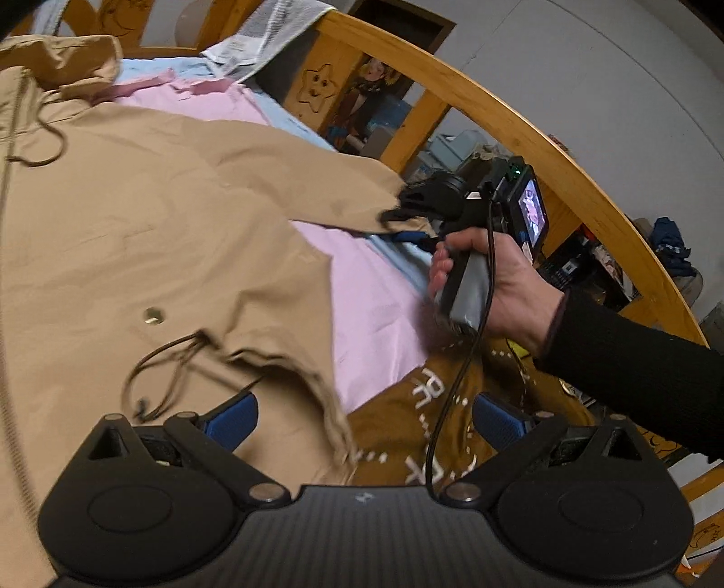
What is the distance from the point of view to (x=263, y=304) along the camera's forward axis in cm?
23.9

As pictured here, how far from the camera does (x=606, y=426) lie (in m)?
0.08

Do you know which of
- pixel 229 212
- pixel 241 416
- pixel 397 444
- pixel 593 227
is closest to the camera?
pixel 241 416

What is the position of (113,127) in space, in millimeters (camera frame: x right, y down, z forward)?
(-312, -229, 275)

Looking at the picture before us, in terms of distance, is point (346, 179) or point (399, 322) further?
point (346, 179)

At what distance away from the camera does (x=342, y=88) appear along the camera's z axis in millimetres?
529

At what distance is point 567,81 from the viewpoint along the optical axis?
1588 millimetres

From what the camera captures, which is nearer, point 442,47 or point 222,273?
point 222,273

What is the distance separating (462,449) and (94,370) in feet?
0.90

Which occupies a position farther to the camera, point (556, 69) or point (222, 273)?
point (556, 69)

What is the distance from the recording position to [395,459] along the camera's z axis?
8.51 inches

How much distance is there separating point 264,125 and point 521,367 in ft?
1.58

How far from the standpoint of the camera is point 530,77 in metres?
1.70

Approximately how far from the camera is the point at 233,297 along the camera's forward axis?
0.22 meters

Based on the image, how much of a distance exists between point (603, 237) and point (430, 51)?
2.47 metres

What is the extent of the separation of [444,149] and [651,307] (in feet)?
5.82

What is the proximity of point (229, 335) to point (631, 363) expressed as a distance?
307mm

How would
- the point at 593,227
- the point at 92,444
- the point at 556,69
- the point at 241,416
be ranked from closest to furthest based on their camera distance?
1. the point at 92,444
2. the point at 241,416
3. the point at 593,227
4. the point at 556,69

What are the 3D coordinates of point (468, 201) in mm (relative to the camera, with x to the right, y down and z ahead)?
(99, -112, 308)

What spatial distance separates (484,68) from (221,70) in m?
2.14

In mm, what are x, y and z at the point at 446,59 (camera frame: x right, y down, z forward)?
(585, -1906, 1925)

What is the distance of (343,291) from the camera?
1.009 ft

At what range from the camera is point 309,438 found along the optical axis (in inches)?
7.72
